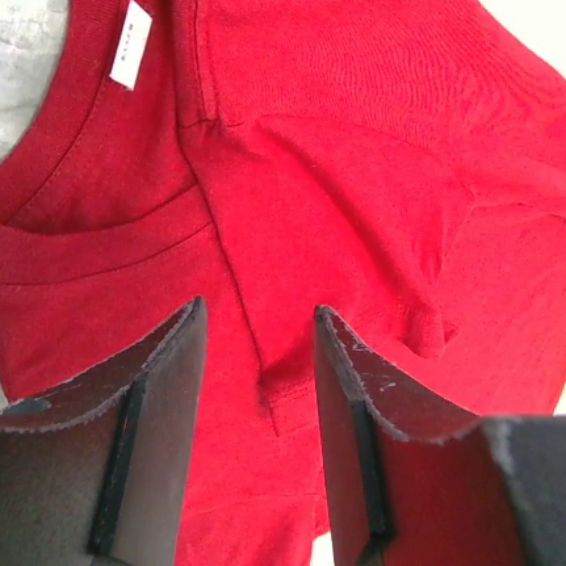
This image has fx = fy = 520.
the red cloth at (x=335, y=135) side-to-side offset from the gripper axis - Right: 32 millimeters
fingers to the red cloth at (x=335, y=135) forward along the approach axis - 124 millimeters
jaw tips to the small white tag at (x=137, y=26) forward along the approach axis - 94 millimeters
